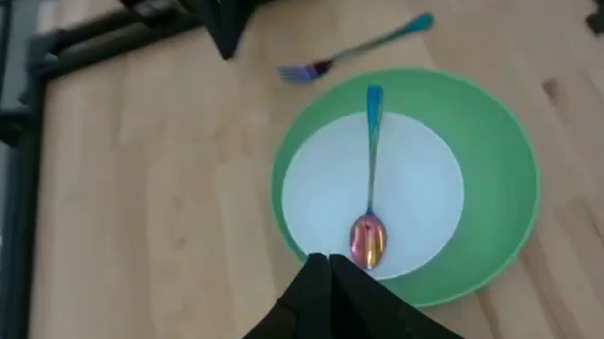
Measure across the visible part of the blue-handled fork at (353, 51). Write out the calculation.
Real span ≈ 19.6 cm
Edge pixels: (283, 78), (432, 22)
Span in pixels = sqrt((432 - 283)^2 + (78 - 22)^2) = 159 px
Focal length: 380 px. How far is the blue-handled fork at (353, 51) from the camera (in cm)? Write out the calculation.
Depth = focal length * real span / span in pixels = 380 * 19.6 / 159 = 46.8 cm
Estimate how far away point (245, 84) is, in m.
0.496
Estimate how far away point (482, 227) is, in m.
0.355
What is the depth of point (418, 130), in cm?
34.7
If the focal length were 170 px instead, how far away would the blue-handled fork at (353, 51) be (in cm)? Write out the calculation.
Depth = focal length * real span / span in pixels = 170 * 19.6 / 159 = 21.0 cm
